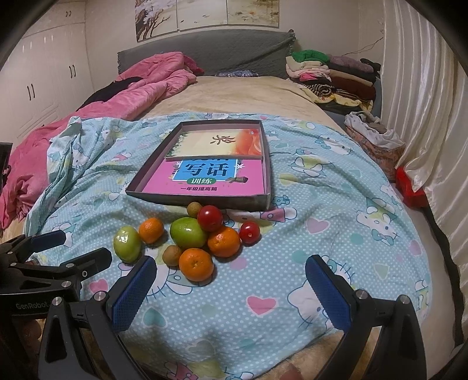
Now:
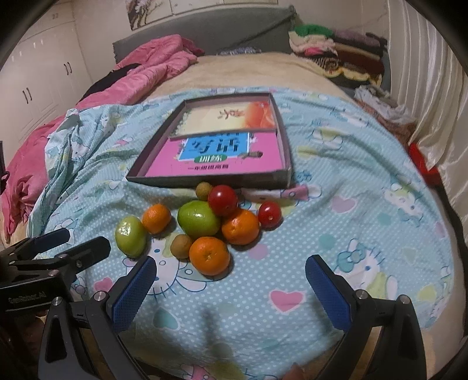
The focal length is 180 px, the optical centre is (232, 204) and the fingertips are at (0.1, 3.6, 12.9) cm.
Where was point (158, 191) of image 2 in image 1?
[154, 206]
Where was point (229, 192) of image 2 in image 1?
[216, 212]
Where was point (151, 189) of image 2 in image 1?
[148, 204]
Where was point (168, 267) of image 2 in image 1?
[159, 273]
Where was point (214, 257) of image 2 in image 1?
[200, 265]
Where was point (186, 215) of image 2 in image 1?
[178, 228]
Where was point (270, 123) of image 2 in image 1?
[257, 151]
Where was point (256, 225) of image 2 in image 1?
[238, 241]
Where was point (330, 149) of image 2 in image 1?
[310, 176]
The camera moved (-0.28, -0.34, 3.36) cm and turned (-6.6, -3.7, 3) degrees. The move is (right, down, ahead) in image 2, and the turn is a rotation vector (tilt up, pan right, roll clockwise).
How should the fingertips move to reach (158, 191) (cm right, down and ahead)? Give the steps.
Match in image 1: (154, 206)
Lens distortion: small
With the camera's turn undone = (154, 206) rotated by (6.6, 3.7, -3) degrees = (167, 189)
Parallax in x = 167 − 158 = 9 px, too small to triangulate
Depth by eye ≈ 21.7 cm
Right of the camera ≈ -9.5 cm
Down from the camera ≈ -1.7 cm
Offset = (right, down, depth) − fingertips = (-9.5, -1.7, 21.7) − (0.1, 3.6, 12.9) = (-9.6, -5.3, 8.8) cm
Between the fingers? no
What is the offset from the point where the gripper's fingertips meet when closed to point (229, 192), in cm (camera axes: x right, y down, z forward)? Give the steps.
Match in image 1: (216, 212)
Lens distortion: small
With the camera's turn undone = (216, 212) rotated by (6.6, 3.7, -3) degrees = (228, 192)
Parallax in x = 228 − 229 = -1 px, too small to triangulate
Depth by eye ≈ 17.5 cm
Right of the camera = (x − centre x) × depth ÷ focal length = (229 − 232) × 17.5 ÷ 180 = -0.3 cm
Down from the camera = (y − centre y) × depth ÷ focal length = (192 − 204) × 17.5 ÷ 180 = -1.2 cm
Offset = (right, down, depth) − fingertips = (-0.3, -1.2, 17.5) − (0.1, 3.6, 12.9) = (-0.4, -4.8, 4.6) cm
Between the fingers? no
